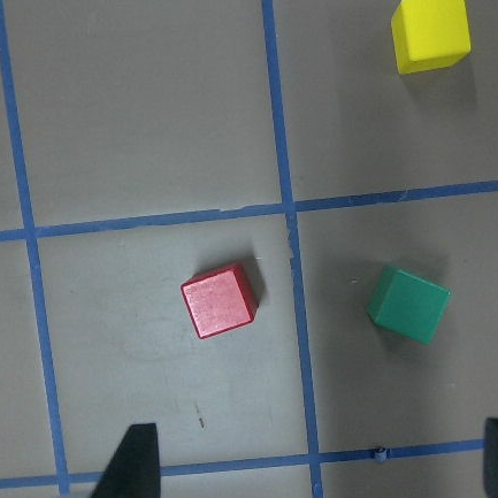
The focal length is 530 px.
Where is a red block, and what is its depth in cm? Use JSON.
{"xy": [220, 299], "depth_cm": 44.0}
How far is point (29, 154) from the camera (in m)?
0.48
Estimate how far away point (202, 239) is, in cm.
48.7
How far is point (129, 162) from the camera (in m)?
0.48
